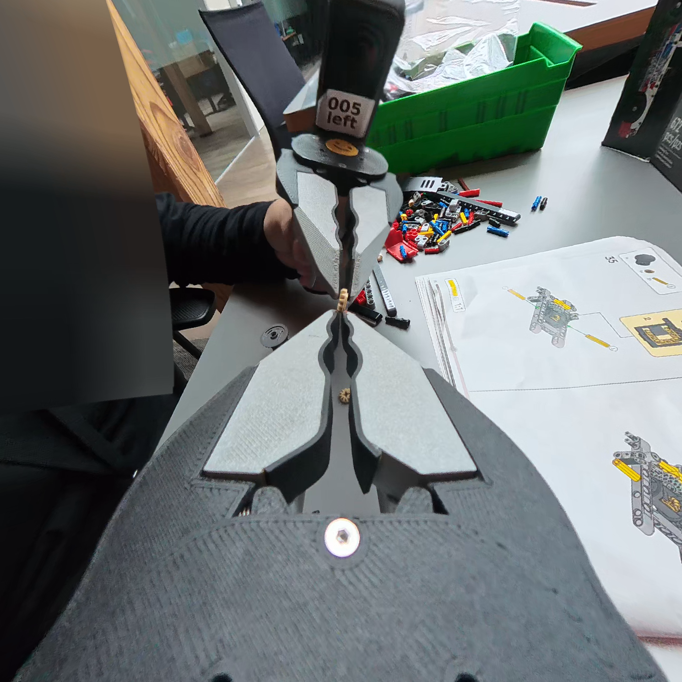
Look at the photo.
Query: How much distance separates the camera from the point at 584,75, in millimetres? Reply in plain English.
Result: Looking through the camera, the point at 584,75 is about 509 millimeters away.
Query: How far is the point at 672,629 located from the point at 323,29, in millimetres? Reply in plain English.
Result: Measured point to point, the point at 672,629 and the point at 323,29 are 6166 millimeters apart.
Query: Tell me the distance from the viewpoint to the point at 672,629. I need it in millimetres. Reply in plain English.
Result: The distance between the lens and the point at 672,629 is 120 millimeters.
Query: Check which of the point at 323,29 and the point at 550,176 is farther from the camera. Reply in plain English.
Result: When the point at 323,29 and the point at 550,176 are compared by camera distance, the farther is the point at 323,29.
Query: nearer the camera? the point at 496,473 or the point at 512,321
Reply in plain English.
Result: Of the point at 512,321 and the point at 496,473, the one nearer the lens is the point at 496,473.
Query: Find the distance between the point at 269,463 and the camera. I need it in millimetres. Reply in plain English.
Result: From where the picture was taken, the point at 269,463 is about 66 millimeters away.
